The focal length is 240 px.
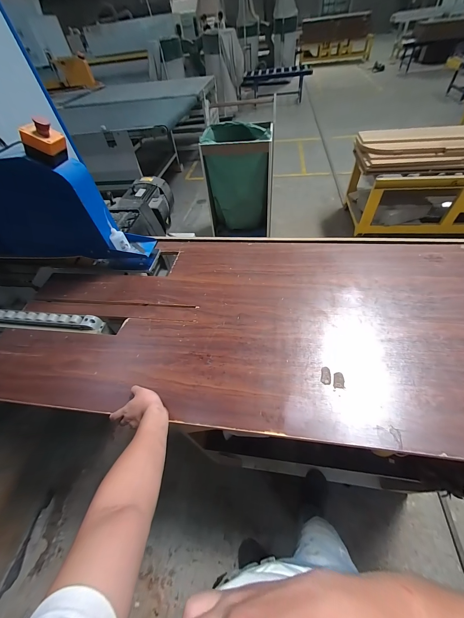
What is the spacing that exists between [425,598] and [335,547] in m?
0.477

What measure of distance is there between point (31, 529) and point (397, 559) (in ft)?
5.451

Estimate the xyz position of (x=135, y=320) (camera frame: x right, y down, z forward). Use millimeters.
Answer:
(-306, 37, 758)

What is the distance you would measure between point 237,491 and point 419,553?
0.770m

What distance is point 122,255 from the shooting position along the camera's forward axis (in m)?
0.899

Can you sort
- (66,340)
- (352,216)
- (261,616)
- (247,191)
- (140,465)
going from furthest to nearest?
(352,216)
(247,191)
(66,340)
(140,465)
(261,616)

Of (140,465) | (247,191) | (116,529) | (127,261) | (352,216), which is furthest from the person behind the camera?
(352,216)

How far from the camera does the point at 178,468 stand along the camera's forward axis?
1160 mm

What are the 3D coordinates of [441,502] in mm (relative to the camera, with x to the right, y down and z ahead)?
(923, 854, 1055)

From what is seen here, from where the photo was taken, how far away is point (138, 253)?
2.911 feet

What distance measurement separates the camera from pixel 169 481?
113.9 cm

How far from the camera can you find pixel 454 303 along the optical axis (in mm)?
694

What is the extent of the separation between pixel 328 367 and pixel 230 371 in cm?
25.3

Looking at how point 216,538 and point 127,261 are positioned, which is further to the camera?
point 216,538

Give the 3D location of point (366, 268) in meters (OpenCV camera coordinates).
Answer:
(0.460, -0.140, 0.819)

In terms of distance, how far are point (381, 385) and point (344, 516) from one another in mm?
881

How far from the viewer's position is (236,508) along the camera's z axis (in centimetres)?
113.6

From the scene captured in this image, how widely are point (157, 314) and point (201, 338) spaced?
181 millimetres

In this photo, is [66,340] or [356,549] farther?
[356,549]

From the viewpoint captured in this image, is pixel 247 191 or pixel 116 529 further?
pixel 247 191

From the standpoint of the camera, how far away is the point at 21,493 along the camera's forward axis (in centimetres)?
127.8

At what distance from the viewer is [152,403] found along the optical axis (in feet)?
1.736

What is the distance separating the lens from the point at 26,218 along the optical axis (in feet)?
3.363
